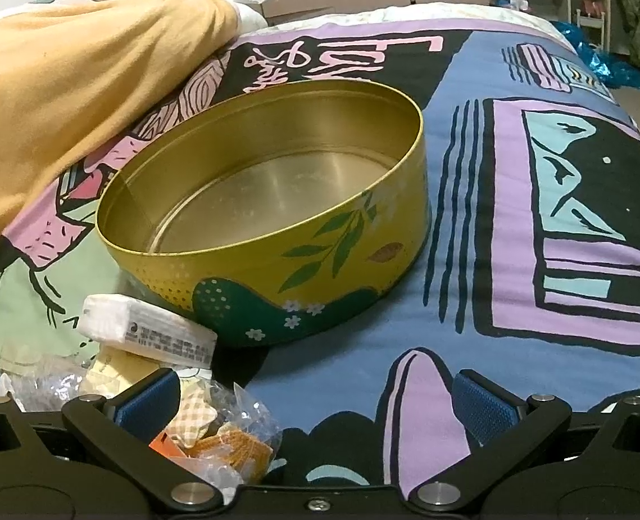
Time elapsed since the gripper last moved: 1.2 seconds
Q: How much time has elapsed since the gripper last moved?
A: The gripper last moved 1.2 seconds ago.
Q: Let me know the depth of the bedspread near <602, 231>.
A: about 27.0cm
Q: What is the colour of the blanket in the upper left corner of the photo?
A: Pale orange-yellow
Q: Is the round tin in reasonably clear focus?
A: Yes, the round tin appears reasonably clear and in focus.
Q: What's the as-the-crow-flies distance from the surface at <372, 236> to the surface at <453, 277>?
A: about 7.1cm
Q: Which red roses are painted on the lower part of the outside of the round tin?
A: There are no red roses there; the lower part shows small white flowers on a dark green area.
